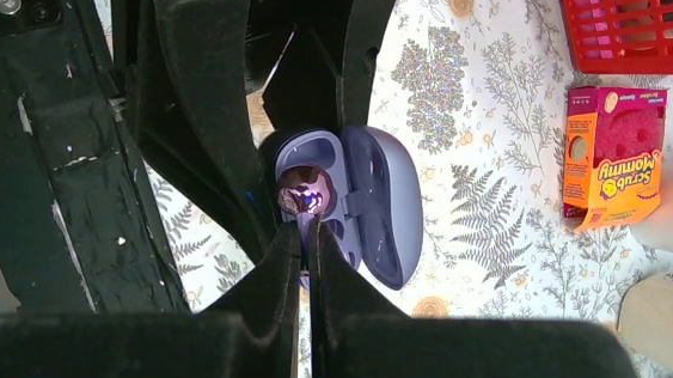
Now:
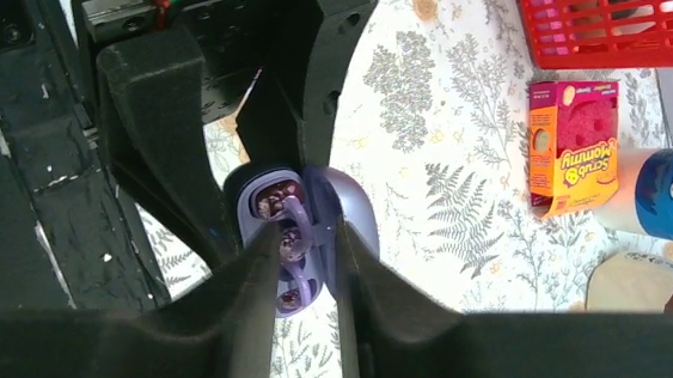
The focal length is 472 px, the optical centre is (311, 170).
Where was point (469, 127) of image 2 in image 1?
[501, 130]
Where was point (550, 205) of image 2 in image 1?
[584, 217]
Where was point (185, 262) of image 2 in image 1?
[199, 251]
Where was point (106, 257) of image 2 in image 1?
[121, 240]
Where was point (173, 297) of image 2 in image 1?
[188, 286]
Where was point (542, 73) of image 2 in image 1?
[583, 77]
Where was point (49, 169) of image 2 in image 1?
[69, 149]
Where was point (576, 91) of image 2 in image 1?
[620, 98]
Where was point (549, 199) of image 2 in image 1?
[583, 210]
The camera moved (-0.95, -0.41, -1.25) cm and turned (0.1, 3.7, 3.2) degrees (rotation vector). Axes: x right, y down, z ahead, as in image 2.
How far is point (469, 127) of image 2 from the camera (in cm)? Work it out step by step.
Same point in image 1: (501, 130)
Lens distortion: small
With the camera's turn undone = (501, 130) rotated by (-0.1, -3.7, -3.2) degrees = (464, 122)
Disparity in x = 464 - 469 = -5 px, too small to triangulate
Depth by eye ≈ 54.2 cm
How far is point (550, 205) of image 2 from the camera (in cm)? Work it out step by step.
Same point in image 1: (584, 217)
Lens distortion: small
With the camera's turn undone = (584, 217) rotated by (-0.1, -3.7, -3.2) degrees = (547, 202)
Disparity in x = 547 - 550 = -3 px, too small to triangulate
Depth by eye ≈ 55.5 cm
